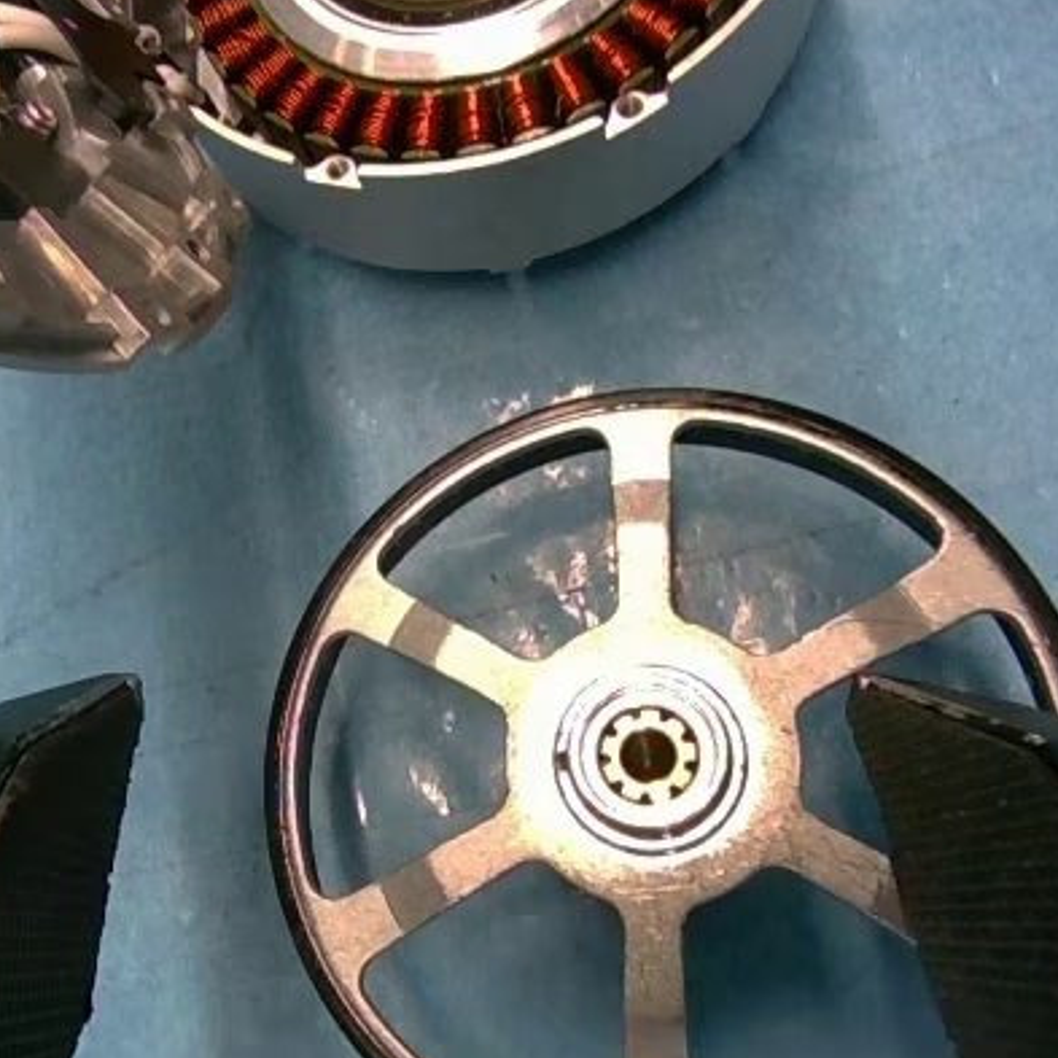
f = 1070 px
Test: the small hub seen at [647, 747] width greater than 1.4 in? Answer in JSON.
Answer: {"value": false}
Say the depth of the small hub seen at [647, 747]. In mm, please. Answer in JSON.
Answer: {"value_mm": 110}
